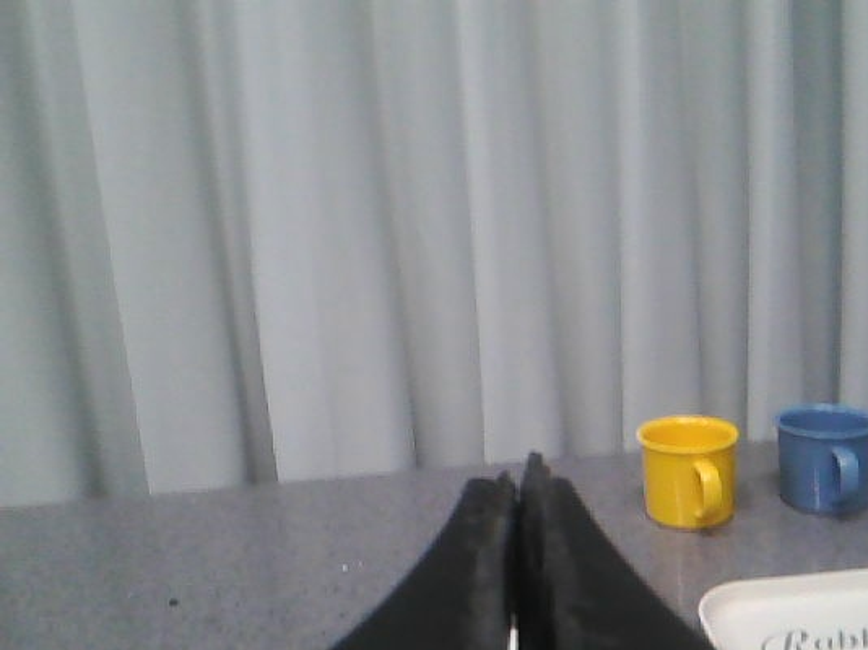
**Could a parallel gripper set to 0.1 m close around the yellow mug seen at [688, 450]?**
Yes.

